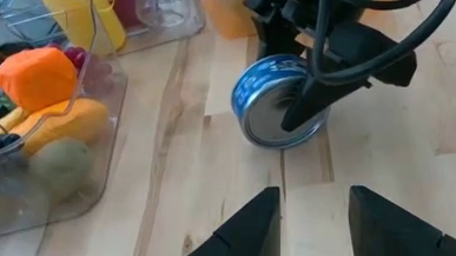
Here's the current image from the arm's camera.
Quick one: depth of the fruit bin near 46,189? (in cm)
33.9 cm

In which lateral direction, left or right, does the fruit bin near 46,189 sit relative to the gripper?
left

is it lined up with the can near 269,84 within 4 cm or not
yes

The can near 269,84 is how far from the camera? (in cm)
30.5 cm

